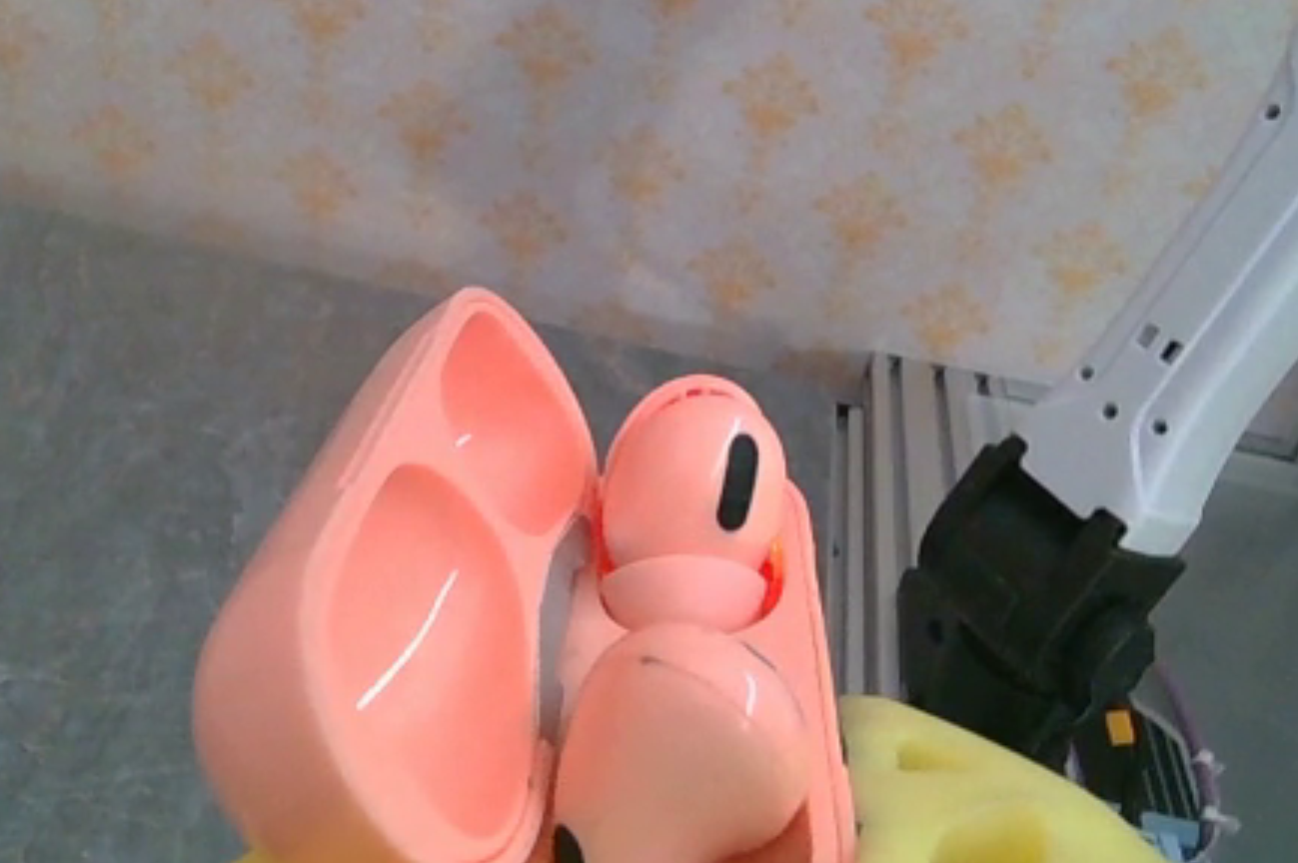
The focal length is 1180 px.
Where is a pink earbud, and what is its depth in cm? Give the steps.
Location: (684, 750)
Endpoints: (556, 783), (807, 783)
Size in the image = 807 - 556 = 251 px
Actual size ~ 1.5 cm
Depth = focal length * actual size / size in the image = 1180 * 1.5 / 251 = 7.1 cm
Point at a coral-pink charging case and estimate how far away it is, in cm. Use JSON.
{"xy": [370, 747], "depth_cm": 5.8}
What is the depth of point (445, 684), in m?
0.07
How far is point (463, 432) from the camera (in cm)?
9.4
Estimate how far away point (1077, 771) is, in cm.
52.0
